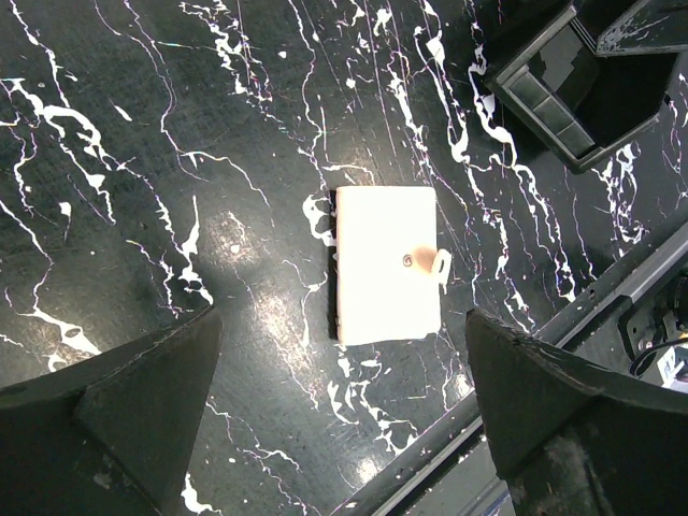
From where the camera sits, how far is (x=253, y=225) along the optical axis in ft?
0.85

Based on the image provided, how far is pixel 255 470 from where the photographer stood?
0.27 metres

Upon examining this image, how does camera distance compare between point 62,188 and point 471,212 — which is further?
point 471,212

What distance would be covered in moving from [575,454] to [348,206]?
0.21 meters

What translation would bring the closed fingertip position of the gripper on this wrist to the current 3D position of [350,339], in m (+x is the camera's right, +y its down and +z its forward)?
(0.006, 0.032, 0.127)

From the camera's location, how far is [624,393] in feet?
0.24

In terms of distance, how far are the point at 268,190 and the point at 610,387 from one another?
0.723 ft

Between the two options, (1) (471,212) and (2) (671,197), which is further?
(2) (671,197)

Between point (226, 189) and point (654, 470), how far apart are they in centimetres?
23.7

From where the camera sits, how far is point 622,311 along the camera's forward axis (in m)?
0.42

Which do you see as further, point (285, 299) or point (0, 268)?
point (285, 299)

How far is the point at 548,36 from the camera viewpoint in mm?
275

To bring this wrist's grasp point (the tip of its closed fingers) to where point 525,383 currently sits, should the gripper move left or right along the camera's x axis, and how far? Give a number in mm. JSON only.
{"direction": "right", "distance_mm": 45}

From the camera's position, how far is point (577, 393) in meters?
0.08

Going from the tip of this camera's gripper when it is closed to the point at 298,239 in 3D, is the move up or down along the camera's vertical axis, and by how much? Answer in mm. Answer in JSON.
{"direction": "up", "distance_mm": 34}

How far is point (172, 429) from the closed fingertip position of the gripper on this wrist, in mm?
64

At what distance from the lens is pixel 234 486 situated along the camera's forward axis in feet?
0.86

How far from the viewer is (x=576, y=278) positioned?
394mm

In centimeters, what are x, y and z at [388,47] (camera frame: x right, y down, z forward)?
(3.0, -15.1, 29.4)

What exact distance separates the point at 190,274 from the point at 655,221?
0.47m

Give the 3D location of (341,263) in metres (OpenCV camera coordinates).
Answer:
(-0.003, 0.001, 0.277)

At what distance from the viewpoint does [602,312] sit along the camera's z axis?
423 mm

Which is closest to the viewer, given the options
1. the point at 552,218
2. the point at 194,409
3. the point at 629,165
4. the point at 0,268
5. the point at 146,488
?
the point at 146,488

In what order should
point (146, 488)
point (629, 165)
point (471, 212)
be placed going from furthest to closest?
point (629, 165) → point (471, 212) → point (146, 488)

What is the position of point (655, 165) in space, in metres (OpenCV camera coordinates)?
(0.328, -0.103, 0.439)

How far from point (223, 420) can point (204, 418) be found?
0.01 m

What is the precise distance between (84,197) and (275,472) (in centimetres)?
20.4
